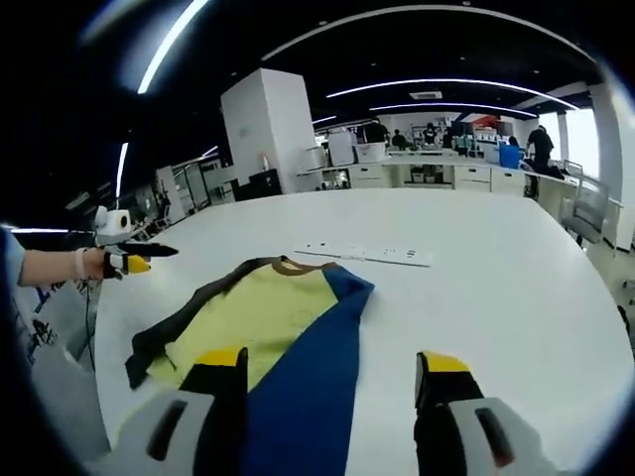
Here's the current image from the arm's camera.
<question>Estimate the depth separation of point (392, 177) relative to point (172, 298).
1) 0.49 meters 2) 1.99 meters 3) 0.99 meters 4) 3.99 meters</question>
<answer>2</answer>
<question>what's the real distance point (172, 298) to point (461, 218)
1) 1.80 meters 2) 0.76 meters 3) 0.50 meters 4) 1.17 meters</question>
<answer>2</answer>
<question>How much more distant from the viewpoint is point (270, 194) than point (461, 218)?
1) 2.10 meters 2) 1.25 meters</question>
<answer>1</answer>
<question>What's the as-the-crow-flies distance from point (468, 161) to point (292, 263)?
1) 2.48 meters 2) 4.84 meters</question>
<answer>1</answer>
